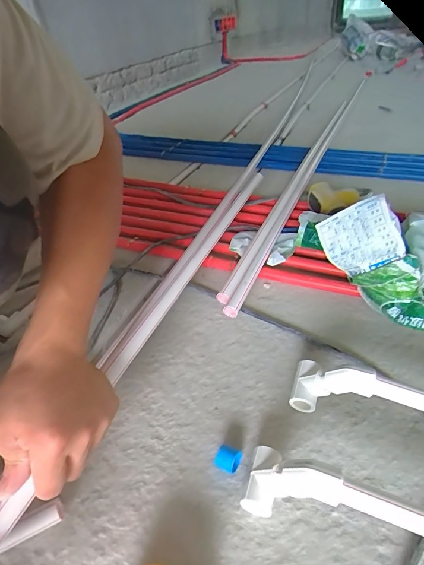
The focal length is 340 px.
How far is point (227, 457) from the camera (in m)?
0.34
